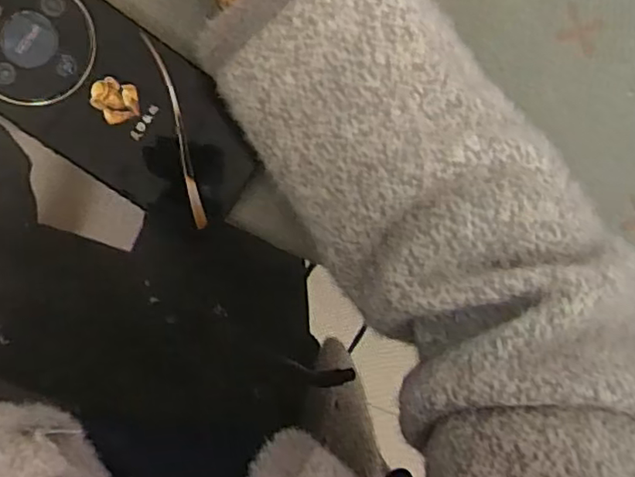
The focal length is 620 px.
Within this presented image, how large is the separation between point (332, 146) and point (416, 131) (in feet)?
0.123

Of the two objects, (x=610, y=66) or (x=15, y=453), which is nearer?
(x=15, y=453)

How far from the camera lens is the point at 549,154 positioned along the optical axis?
0.971 ft

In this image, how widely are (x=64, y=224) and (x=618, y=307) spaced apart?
19.33 inches

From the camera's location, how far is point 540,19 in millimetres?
377

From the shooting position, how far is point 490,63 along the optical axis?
1.210ft

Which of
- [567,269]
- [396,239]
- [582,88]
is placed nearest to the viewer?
[567,269]

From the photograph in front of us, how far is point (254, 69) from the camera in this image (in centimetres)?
27.9

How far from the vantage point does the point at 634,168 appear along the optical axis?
15.55 inches

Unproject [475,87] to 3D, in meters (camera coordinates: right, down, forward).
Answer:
(0.072, -0.071, 0.295)

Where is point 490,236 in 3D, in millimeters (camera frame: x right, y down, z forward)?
(76, -1, 286)

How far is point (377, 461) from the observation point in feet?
1.526

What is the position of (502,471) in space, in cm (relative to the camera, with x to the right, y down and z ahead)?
(7.2, 9.1, 25.8)

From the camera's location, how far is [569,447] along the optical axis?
254mm

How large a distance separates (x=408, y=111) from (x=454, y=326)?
0.109 metres

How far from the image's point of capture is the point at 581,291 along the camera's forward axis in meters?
0.269

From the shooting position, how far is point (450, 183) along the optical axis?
280mm

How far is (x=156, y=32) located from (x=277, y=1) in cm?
7.8

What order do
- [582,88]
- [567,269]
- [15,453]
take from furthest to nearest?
[582,88], [567,269], [15,453]

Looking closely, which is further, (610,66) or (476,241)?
(610,66)

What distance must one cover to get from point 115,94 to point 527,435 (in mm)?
238

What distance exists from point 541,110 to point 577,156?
0.035 meters

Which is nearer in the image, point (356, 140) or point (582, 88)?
point (356, 140)
